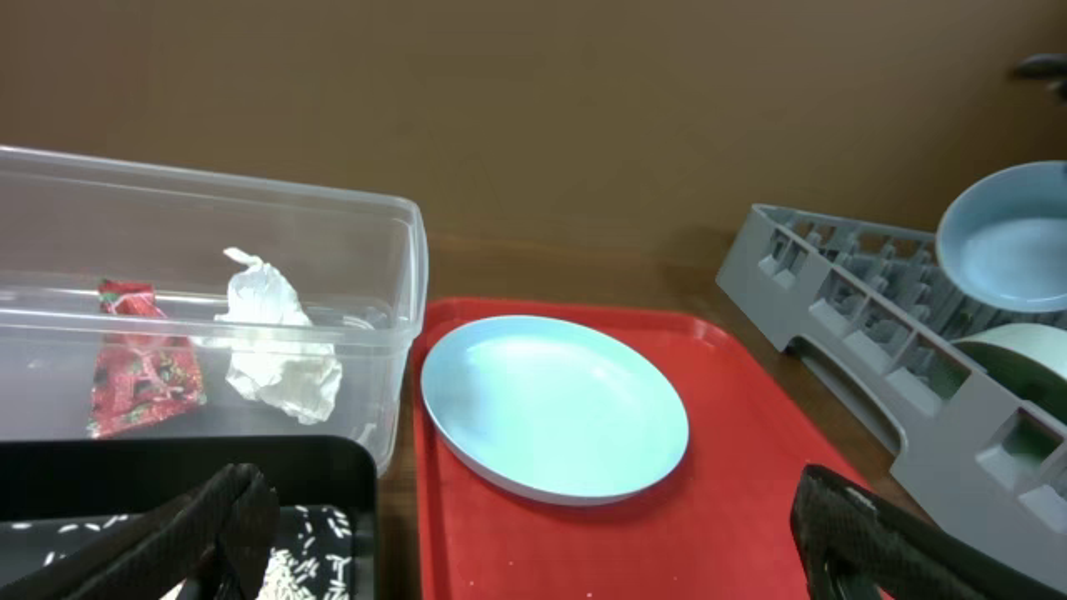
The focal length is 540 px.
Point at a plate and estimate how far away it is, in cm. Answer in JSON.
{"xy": [557, 410], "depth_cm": 38.3}
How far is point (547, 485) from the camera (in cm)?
32.1
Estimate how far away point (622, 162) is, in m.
0.623
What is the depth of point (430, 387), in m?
0.361
